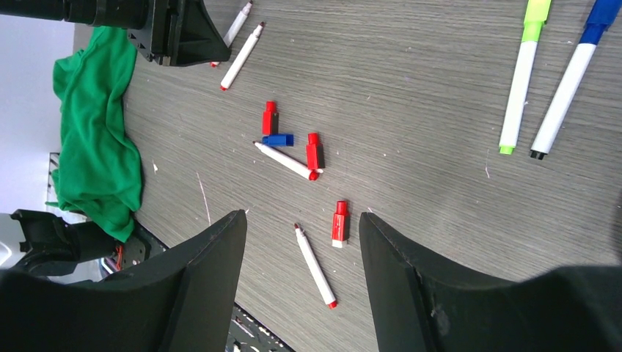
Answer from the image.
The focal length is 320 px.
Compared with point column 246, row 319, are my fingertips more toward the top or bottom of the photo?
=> Top.
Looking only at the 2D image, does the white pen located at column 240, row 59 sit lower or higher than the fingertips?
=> Higher.
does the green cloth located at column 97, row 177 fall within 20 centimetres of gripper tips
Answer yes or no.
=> No.
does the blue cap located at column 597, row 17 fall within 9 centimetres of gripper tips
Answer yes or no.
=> No.
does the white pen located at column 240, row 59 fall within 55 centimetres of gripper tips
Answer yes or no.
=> Yes.
